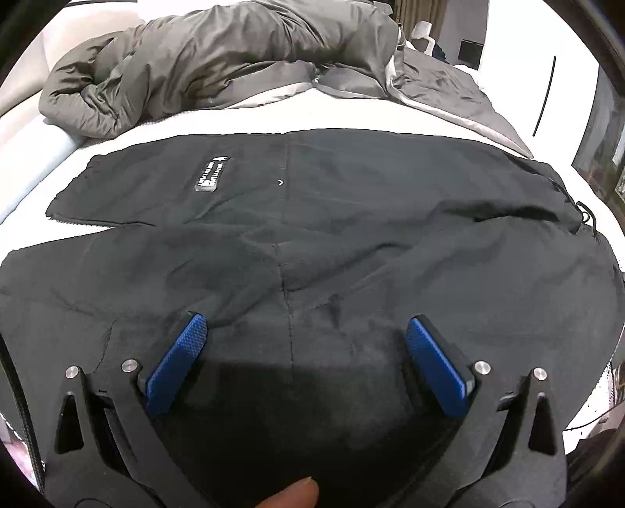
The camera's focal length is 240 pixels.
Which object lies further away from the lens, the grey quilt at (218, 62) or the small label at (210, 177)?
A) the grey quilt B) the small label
A) the grey quilt

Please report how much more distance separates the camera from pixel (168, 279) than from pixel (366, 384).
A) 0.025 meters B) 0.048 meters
B) 0.048 meters

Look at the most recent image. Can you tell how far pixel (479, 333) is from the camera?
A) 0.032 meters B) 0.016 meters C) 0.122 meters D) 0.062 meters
C) 0.122 meters

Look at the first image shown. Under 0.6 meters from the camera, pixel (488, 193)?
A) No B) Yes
B) Yes

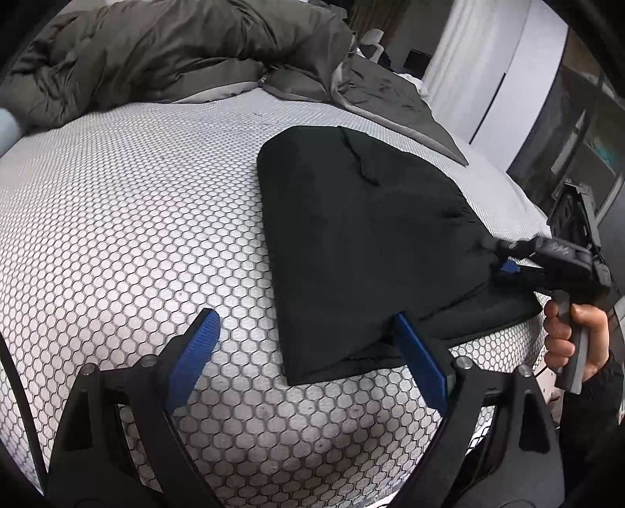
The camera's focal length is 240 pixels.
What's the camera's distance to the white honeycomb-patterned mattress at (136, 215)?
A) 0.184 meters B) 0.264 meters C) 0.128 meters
A) 0.184 meters

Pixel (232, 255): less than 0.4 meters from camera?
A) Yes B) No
A) Yes

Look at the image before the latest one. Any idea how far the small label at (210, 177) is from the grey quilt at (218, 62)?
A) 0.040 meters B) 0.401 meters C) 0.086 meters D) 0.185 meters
B) 0.401 meters

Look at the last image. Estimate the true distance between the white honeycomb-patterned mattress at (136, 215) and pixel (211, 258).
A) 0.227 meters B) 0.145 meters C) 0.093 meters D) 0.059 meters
C) 0.093 meters

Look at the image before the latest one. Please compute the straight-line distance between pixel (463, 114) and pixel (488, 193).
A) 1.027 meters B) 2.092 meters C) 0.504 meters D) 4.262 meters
C) 0.504 meters

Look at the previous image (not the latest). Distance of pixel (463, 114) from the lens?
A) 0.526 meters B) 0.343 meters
A) 0.526 meters

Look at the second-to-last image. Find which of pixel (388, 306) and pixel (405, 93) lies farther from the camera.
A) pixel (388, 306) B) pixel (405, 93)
B) pixel (405, 93)

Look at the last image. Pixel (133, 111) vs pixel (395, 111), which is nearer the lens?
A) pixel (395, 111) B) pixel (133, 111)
B) pixel (133, 111)

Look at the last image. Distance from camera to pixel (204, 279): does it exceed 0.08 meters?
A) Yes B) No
A) Yes

